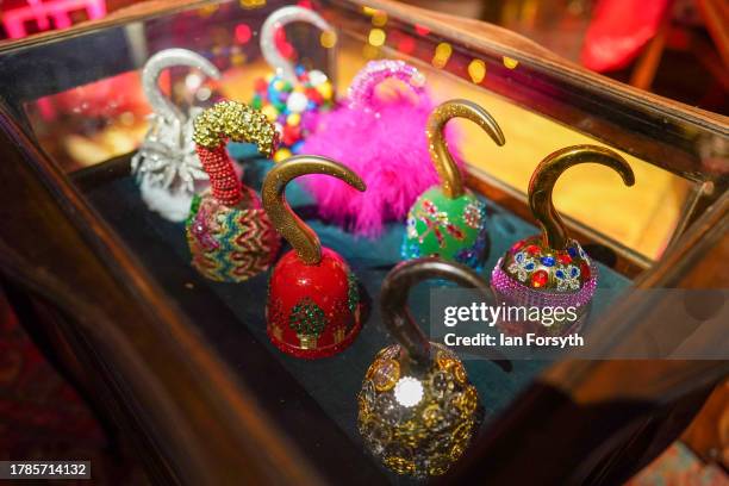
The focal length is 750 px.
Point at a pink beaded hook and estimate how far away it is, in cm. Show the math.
Location: (380, 75)
Edges: (348, 92), (418, 70)
Apparent size = √((418 - 348)² + (92 - 70)²) = 73 px
True size ≈ 8.9 cm
Depth = focal length × true size / apparent size = 750 × 8.9 / 73 = 91.4 cm
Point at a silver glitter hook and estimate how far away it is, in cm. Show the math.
Location: (163, 64)
Edges: (149, 103), (193, 53)
Apparent size = √((193 - 149)² + (103 - 53)²) = 67 px
True size ≈ 8.1 cm
Depth = focal length × true size / apparent size = 750 × 8.1 / 67 = 90.7 cm
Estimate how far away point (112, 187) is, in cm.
102.1
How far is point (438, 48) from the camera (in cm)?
89.8
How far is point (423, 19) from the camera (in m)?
0.918
